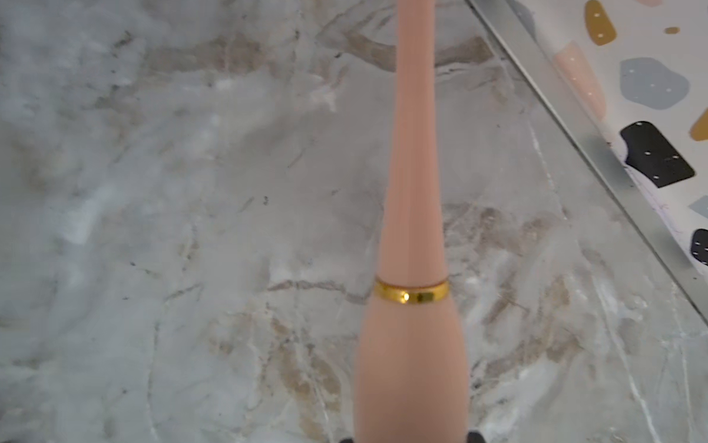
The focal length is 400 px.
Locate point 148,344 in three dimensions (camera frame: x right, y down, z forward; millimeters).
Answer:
(-75, 43, 156)

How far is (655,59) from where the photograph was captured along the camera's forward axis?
0.675ft

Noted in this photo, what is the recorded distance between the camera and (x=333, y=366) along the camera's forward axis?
0.581 feet

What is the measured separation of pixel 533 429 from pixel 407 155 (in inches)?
8.25

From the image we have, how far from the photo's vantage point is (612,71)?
228mm

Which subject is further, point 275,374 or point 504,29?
point 504,29

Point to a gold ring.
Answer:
(413,294)

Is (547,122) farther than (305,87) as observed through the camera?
Yes

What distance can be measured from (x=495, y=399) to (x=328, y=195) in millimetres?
137

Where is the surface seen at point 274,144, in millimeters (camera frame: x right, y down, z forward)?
(-32, -30, 173)

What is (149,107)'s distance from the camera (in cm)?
15.9

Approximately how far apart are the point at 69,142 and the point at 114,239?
3.4cm

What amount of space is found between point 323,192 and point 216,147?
0.149ft

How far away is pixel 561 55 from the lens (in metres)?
0.236

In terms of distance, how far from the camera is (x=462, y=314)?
20.1 cm

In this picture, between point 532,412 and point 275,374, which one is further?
point 532,412

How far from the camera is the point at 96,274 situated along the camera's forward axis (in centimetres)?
15.2

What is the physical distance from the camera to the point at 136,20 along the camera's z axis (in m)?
0.159
